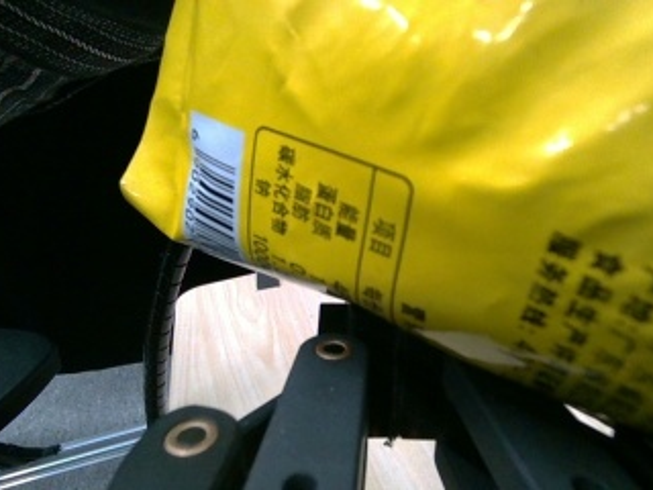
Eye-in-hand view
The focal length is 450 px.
If you measured straight from pixel <258, 329> to pixel <460, 339> with a ruler, what would you get?
Options: 44.5 inches | 23.1 inches | 11.9 inches | 6.2 inches
11.9 inches

Is the camera closer to pixel <262, 341> than to pixel <460, 339>?
Options: Yes | No
No

please estimate depth for pixel <215, 166>
Options: 5.4 inches | 10.6 inches | 2.8 inches
2.8 inches

Estimate the distance between the camera and pixel <317, 272>.
Options: 1.5 inches | 0.9 inches | 4.8 inches | 2.7 inches
2.7 inches

For pixel <258, 329> and pixel <519, 115>, which is farther from the camera?
Options: pixel <258, 329> | pixel <519, 115>
pixel <258, 329>

Please give distance of pixel <519, 115> from pixel <262, 341>.
Options: 52.5 inches | 12.1 inches | 25.2 inches
12.1 inches

